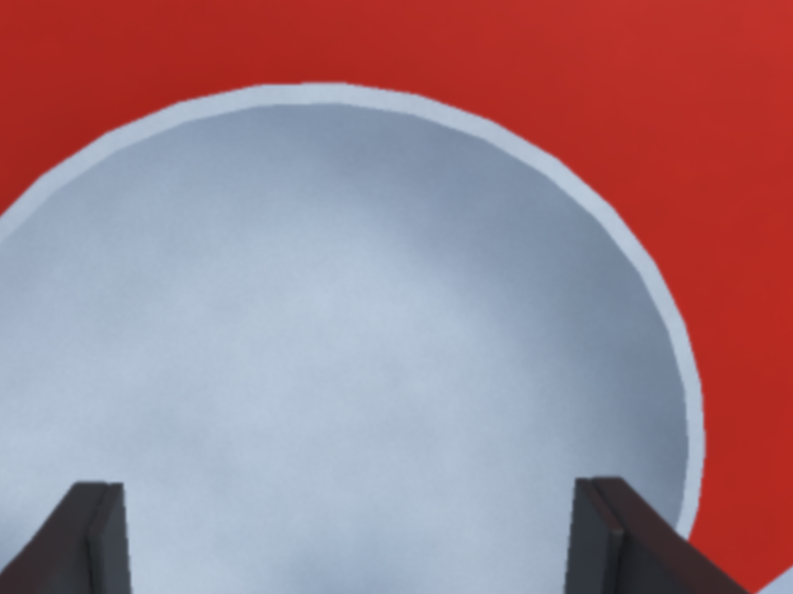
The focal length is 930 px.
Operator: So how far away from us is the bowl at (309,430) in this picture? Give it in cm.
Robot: 20 centimeters.
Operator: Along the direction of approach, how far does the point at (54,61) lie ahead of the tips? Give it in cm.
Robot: Looks like 5 centimeters.
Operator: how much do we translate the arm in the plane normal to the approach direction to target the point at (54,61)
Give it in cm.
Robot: That's 5 centimeters to the left and 7 centimeters up.
